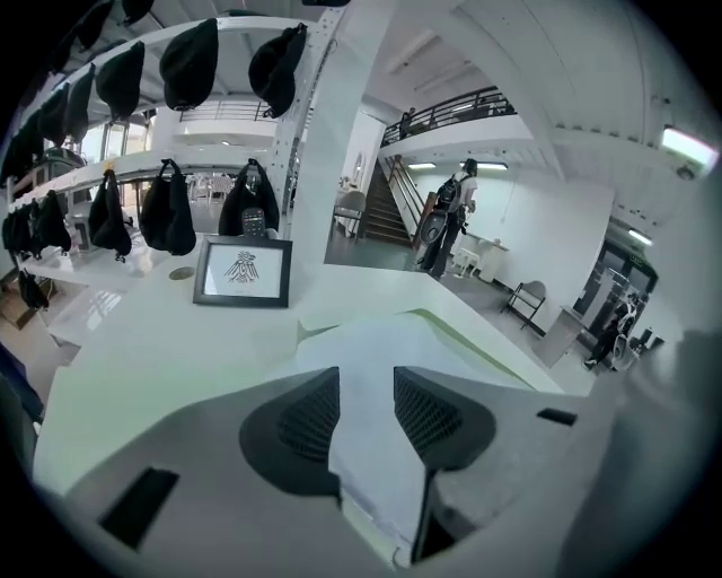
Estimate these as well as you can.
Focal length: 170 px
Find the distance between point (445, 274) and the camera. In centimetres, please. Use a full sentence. Relative to the camera, point (445, 274) sits at a depth of 242.7 cm.
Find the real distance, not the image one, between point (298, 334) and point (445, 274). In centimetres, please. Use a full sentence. The estimated distance from point (445, 274) to point (298, 334) is 257.9 cm.
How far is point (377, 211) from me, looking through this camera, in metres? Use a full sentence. The camera sees point (377, 211) at a depth of 3.469 m.
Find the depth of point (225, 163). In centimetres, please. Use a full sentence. The distance between the lens and point (225, 163) is 29.3 cm.
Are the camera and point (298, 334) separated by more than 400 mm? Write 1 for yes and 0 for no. 0
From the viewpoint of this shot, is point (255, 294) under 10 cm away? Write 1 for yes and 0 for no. 0
